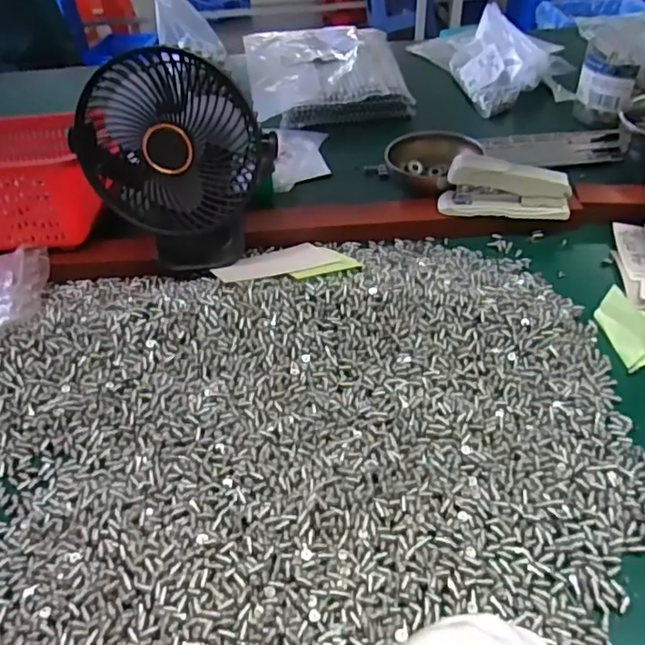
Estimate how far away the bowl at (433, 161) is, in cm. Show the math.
Opposite edges: (384, 153), (483, 153)
Real size ≈ 11.2 cm
Size in pixels = 483 - 384 = 99 px
Focal length ≈ 580 px
Distance = focal length * real size / size in pixels = 580 * 11.2 / 99 = 65.6 cm
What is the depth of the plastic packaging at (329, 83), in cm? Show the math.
Opposite edges: (249, 87), (401, 71)
Real size ≈ 23.7 cm
Size in pixels = sqrt((401 - 249)^2 + (87 - 71)^2) = 153 px
Distance = focal length * real size / size in pixels = 580 * 23.7 / 153 = 89.8 cm
